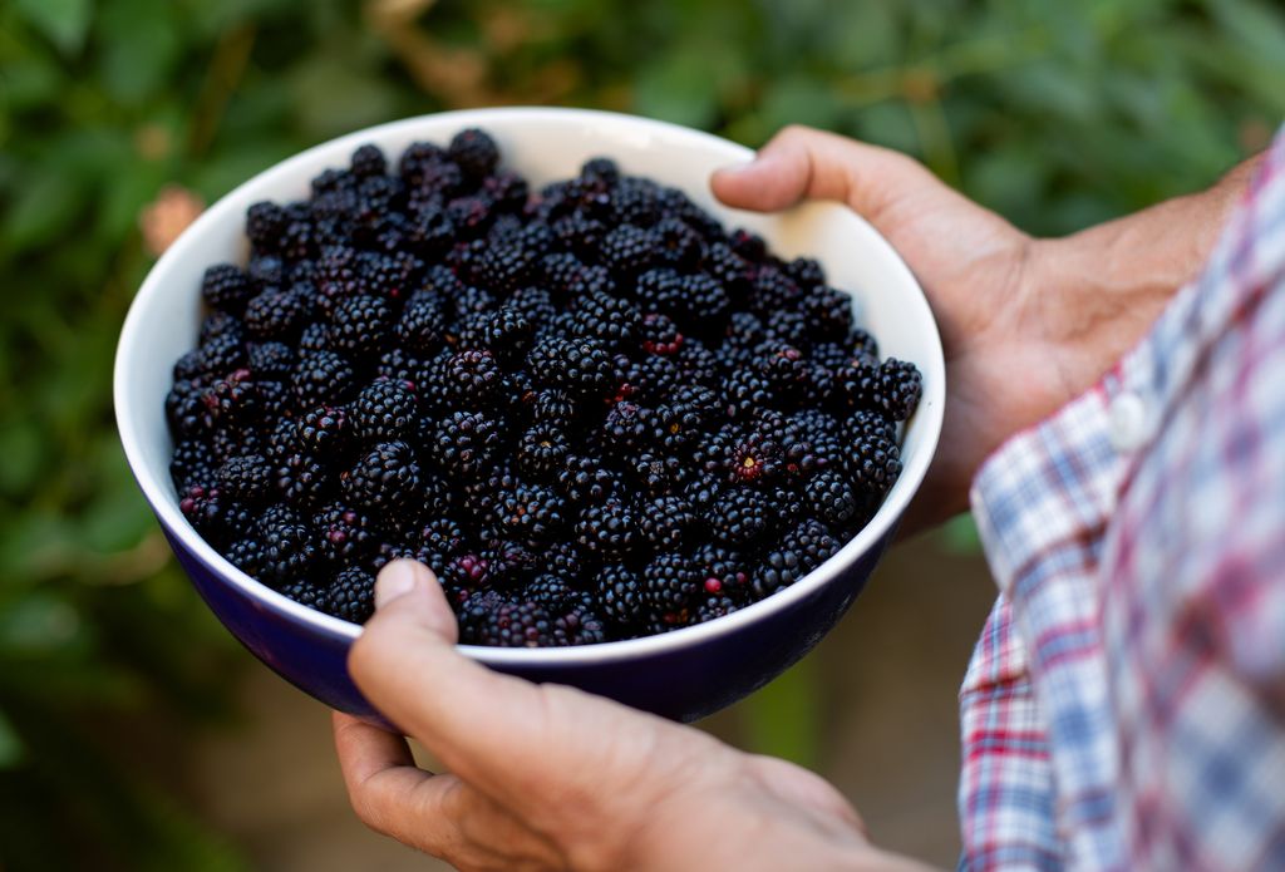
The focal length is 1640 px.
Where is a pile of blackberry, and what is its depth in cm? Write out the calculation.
Location: (526, 400)
Edge pixels: (176, 370), (896, 432)
Size in pixels = √((896 - 176)² + (432 - 370)²) = 723 px
Actual size ≈ 21.2 cm
Depth = focal length × actual size / size in pixels = 1640 × 21.2 / 723 = 48.1 cm
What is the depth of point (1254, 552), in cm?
33.2
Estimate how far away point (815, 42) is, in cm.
70.2
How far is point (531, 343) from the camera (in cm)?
49.2
